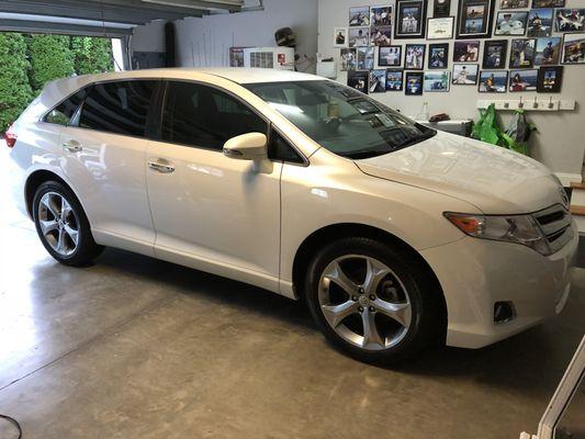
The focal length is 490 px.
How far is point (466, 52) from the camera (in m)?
5.723
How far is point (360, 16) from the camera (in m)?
6.219
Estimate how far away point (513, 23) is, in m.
5.418
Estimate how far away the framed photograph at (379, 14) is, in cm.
609.4
